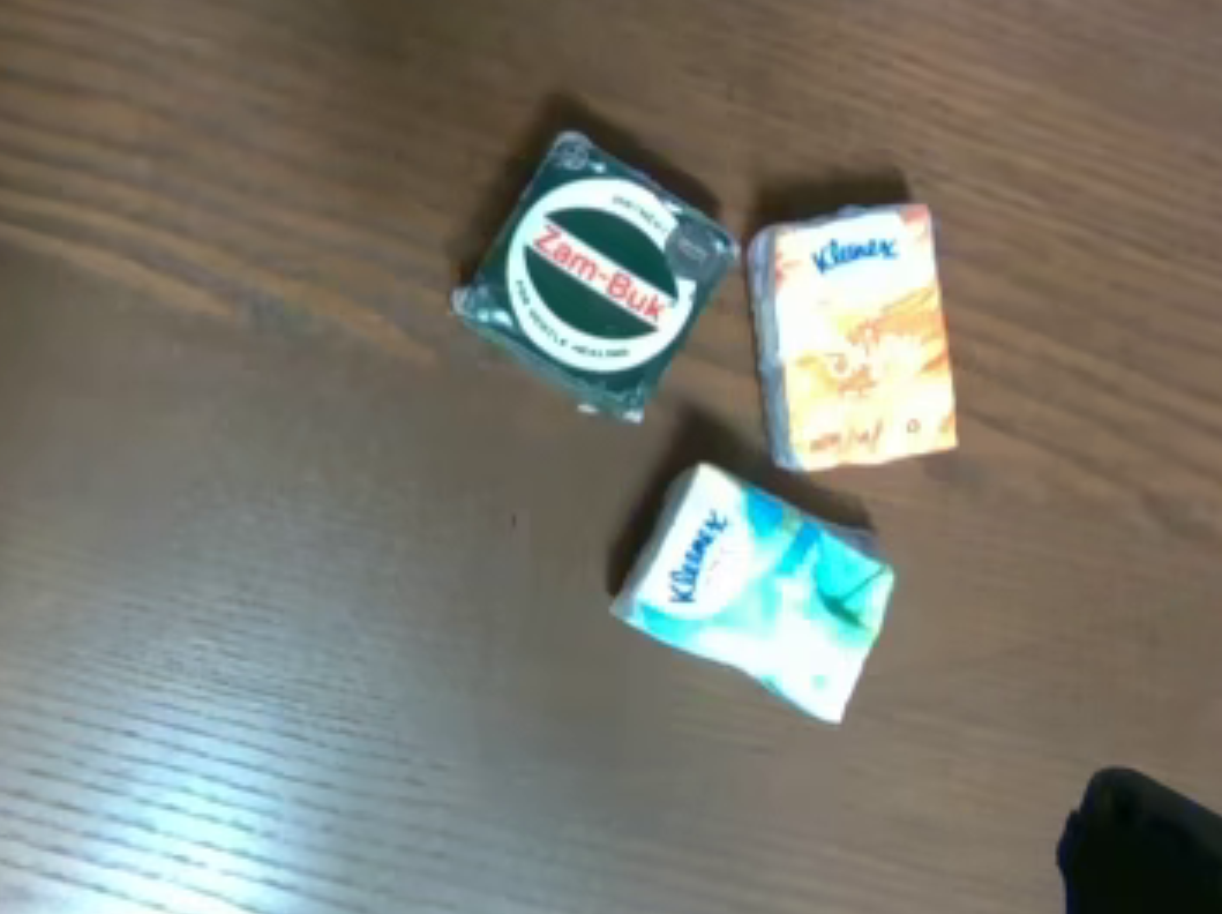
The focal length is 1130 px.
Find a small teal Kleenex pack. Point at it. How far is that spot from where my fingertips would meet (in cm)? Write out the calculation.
Where the fingertips would meet: at (502, 840), depth ≈ 9.5 cm
Small teal Kleenex pack: at (756, 590), depth ≈ 32.2 cm
Ahead = object depth - fingertip depth = 32.2 - 9.5 = 22.7 cm
Right of the fingertips ≈ 7.0 cm
Down from the fingertips ≈ 0.9 cm
Straight-line distance = sqrt(ahead^2 + right^2 + down^2) = sqrt(22.7^2 + 7.0^2 + 0.9^2) = 23.8 cm
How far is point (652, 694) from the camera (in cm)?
35.3
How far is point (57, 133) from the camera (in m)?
0.326
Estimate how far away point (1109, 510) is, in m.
0.374
